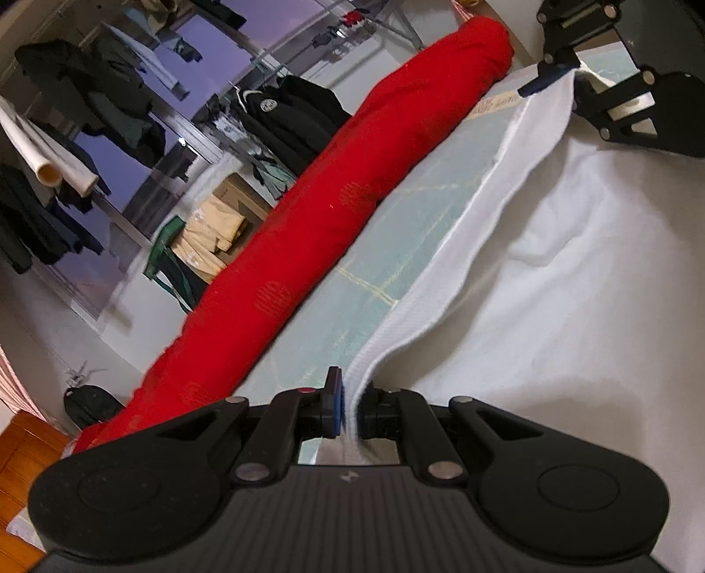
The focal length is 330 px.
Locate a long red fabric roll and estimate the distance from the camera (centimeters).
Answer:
(334, 206), 45.7 centimeters

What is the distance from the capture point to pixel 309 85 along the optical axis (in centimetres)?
155.6

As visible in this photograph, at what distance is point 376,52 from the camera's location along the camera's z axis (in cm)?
190.0

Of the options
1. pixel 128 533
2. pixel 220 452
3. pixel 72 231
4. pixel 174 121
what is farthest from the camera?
pixel 174 121

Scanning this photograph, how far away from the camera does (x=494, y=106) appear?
0.41 m

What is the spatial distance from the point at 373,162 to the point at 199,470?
483 millimetres

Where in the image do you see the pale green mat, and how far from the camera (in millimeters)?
[396, 229], 370 millimeters

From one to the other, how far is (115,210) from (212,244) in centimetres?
103.2

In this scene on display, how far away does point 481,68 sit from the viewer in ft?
1.58

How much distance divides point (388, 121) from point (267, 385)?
0.44 meters

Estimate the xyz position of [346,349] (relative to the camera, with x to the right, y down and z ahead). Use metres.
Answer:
(-0.003, 0.044, 0.284)

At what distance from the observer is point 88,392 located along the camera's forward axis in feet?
4.08

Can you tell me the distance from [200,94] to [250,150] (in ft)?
2.58

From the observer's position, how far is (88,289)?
180.1cm

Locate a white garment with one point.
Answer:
(573, 273)

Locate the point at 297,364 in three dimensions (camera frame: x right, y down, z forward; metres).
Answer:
(-0.056, 0.070, 0.343)

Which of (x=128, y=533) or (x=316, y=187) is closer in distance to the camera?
(x=128, y=533)

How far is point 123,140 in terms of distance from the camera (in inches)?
51.48

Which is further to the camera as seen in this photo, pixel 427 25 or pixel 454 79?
pixel 427 25

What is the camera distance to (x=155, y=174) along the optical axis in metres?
1.80
